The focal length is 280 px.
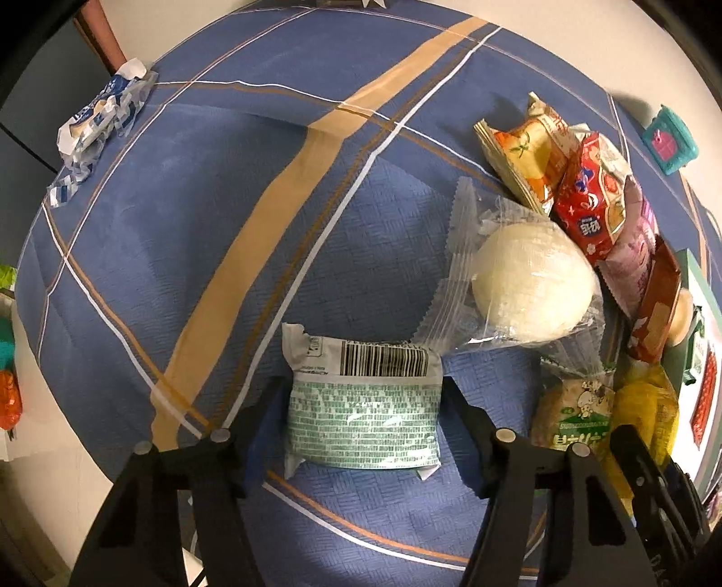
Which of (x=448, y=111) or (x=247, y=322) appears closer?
(x=247, y=322)

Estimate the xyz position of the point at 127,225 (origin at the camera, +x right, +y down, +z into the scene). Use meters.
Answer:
(-0.166, -0.061, 0.140)

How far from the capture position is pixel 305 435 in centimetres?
9.5

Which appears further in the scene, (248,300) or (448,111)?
(448,111)

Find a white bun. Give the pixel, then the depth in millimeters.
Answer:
(531, 288), 88 millimeters

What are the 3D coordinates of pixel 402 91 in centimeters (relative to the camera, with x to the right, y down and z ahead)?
(3.2, -16.4, 15.8)

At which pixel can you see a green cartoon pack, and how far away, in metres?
(578,411), 0.099 metres

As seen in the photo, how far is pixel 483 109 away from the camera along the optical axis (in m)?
0.157

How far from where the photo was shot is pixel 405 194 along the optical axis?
140 millimetres

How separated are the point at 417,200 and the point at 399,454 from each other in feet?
0.405

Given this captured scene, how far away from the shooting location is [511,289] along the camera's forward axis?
9.2cm

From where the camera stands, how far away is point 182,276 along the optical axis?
0.431ft

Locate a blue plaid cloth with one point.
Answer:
[181, 216]

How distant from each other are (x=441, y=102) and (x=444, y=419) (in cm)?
20.7

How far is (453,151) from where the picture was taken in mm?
147

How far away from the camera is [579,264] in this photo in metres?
0.087

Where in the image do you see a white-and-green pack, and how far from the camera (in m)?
[366, 407], 0.097 m

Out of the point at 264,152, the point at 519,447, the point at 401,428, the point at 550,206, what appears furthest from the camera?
the point at 264,152

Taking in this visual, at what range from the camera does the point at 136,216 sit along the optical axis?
5.54 inches

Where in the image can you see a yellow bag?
(644, 407)

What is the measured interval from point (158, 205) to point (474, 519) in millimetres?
272

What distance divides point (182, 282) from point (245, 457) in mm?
109

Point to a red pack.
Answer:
(591,207)
